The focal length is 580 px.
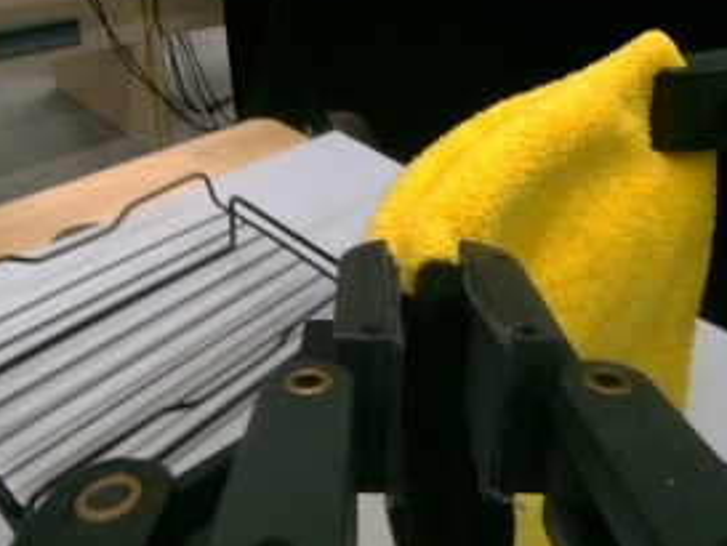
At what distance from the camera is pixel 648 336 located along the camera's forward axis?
18.2 cm

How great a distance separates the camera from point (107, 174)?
508 millimetres

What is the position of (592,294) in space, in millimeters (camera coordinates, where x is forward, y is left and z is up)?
(160, -63, -6)

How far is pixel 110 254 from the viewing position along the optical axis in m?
0.40

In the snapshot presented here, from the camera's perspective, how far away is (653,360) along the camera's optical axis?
18.8 cm

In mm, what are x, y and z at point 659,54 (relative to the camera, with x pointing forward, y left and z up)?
(164, -85, 63)

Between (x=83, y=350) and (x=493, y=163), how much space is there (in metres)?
0.29

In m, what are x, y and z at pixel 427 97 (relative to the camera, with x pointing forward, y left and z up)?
(1.268, -0.141, 0.389)

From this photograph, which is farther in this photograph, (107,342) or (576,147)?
(107,342)

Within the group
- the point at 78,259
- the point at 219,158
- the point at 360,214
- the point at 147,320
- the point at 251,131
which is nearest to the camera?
the point at 147,320

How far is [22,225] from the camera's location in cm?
44.3

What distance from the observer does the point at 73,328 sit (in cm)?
34.5

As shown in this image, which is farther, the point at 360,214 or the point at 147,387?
the point at 360,214

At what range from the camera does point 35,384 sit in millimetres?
312

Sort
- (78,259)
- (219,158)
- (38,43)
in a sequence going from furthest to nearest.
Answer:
(38,43)
(219,158)
(78,259)

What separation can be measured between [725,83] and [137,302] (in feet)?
1.08

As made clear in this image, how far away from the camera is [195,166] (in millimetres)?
534

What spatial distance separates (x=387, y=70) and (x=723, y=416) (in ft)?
3.71

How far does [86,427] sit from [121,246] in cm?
15.1

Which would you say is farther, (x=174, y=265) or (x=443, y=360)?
(x=174, y=265)

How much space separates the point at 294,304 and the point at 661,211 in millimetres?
253

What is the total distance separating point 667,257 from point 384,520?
0.582 ft

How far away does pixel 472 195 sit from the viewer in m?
0.11
